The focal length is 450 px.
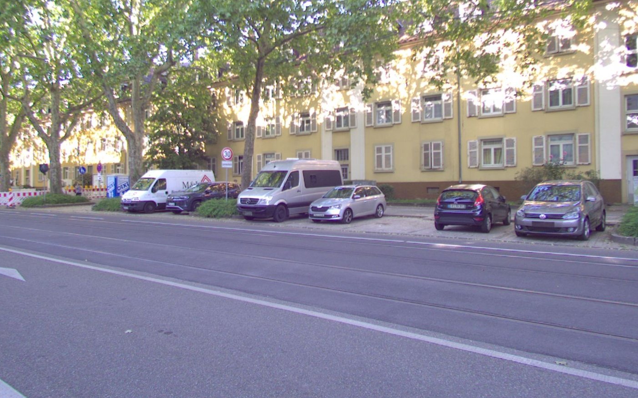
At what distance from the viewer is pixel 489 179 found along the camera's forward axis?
26628mm

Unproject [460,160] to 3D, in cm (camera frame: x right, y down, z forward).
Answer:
(839, -229, 2752)

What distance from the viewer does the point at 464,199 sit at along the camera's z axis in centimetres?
1438

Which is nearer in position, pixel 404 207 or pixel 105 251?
pixel 105 251

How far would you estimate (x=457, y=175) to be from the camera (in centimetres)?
2766

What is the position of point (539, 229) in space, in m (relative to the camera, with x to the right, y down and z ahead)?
(5.88, 0.77, 12.57)

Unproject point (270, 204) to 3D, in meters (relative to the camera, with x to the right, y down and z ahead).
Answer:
(-1.94, 0.22, 17.94)

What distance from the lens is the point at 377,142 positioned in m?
30.7

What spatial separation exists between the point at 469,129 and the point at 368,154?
6839mm

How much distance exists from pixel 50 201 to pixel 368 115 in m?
23.7

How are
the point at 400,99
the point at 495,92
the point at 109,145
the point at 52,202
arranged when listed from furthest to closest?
the point at 109,145 → the point at 52,202 → the point at 400,99 → the point at 495,92

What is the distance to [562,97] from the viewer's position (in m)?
24.6

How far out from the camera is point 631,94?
22.6 meters

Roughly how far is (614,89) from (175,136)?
29825 millimetres

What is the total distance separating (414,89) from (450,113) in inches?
116

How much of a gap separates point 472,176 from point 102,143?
41.6 meters

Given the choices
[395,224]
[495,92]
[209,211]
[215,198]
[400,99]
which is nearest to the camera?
[395,224]

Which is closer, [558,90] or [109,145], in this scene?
[558,90]

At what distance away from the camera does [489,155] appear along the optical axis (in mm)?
27023

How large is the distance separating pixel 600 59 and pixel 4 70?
5515 centimetres

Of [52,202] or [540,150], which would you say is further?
[52,202]

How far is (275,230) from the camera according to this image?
15677 millimetres

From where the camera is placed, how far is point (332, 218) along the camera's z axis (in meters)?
17.4
